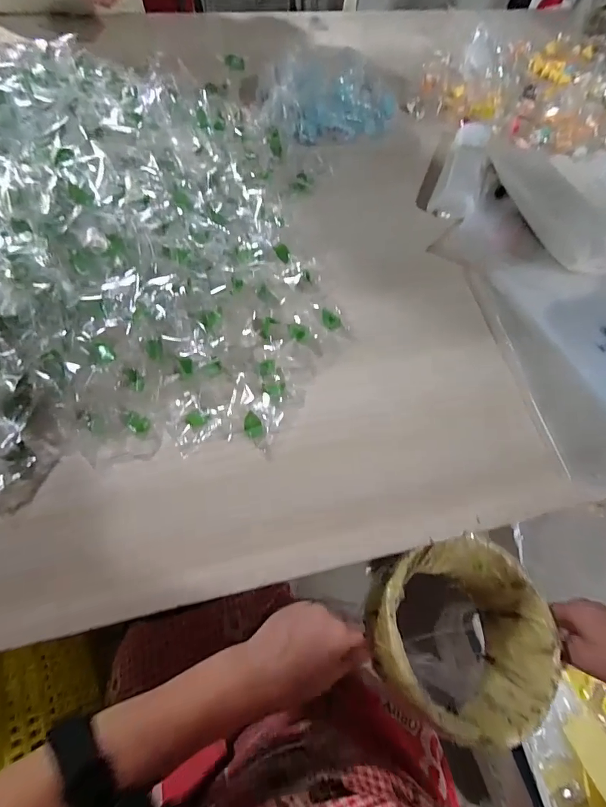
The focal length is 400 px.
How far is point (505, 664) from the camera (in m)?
0.368
